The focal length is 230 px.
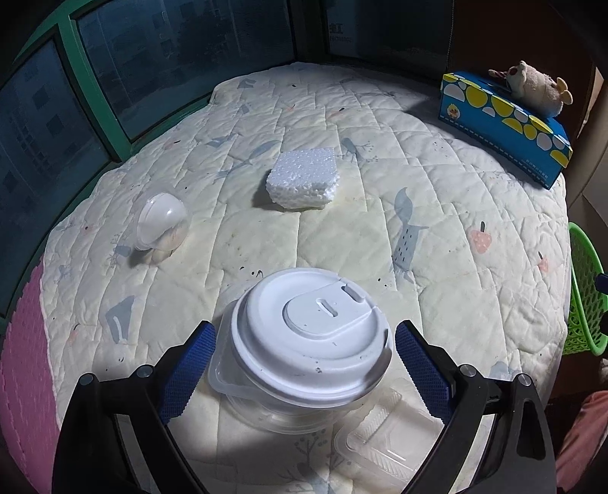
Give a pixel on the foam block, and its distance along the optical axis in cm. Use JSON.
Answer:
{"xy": [301, 184], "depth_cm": 19.3}

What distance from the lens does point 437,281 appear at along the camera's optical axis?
0.160 meters

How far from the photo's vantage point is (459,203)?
0.195 m

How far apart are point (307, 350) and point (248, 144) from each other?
284 mm

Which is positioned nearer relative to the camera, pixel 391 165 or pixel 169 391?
pixel 169 391

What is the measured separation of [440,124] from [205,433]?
1.536 feet

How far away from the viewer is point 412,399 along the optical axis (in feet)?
0.395

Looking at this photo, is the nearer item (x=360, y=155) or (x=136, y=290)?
(x=136, y=290)

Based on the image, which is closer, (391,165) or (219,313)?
(219,313)

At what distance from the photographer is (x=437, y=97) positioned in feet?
1.123

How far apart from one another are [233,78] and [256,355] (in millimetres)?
614

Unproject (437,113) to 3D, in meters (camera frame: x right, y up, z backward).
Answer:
(0.234, 0.253, -0.300)

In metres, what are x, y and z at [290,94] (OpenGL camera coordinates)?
(-0.025, 0.324, -0.380)

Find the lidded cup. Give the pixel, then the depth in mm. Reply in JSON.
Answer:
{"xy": [312, 334], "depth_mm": 105}

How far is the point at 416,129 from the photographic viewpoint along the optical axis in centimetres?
27.2

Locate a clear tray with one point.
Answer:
(383,444)

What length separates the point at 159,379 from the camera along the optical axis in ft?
0.210

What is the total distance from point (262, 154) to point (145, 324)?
0.233 meters

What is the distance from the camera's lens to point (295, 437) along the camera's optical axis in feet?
0.386

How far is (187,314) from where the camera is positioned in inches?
6.75
